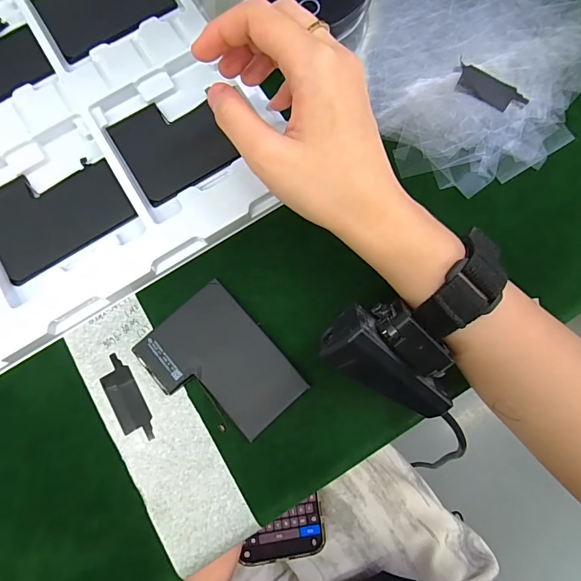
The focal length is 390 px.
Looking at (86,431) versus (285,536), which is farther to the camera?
(285,536)

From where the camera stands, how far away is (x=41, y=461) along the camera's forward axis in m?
0.23

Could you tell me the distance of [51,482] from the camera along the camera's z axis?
0.761ft

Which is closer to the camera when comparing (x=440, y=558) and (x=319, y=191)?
(x=319, y=191)

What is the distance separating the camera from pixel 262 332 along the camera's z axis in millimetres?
240

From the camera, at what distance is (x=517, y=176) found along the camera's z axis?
0.842ft

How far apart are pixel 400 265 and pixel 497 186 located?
0.12 m

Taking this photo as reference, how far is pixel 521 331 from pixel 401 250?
72 mm

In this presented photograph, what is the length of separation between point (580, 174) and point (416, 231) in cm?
15.8

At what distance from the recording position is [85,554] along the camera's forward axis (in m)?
0.22

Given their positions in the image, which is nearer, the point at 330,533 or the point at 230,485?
the point at 230,485

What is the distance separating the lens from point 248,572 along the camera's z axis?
0.39 m

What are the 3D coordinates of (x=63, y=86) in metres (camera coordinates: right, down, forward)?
(-0.161, -0.145, 0.274)

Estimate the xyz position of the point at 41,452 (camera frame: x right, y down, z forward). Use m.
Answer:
(-0.152, 0.099, 0.236)

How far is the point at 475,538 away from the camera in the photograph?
43.1cm

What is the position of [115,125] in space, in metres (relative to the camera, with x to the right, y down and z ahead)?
(-0.124, -0.117, 0.275)

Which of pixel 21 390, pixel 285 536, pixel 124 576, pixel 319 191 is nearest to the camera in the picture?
pixel 319 191

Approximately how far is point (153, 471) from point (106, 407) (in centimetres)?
4.9

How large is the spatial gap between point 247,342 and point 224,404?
1.52 inches

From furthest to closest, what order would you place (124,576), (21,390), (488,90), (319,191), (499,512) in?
(499,512) > (488,90) > (21,390) > (124,576) > (319,191)

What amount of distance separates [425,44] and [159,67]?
191mm

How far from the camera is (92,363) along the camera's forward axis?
0.804 feet

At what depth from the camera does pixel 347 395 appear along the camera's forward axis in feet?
0.76
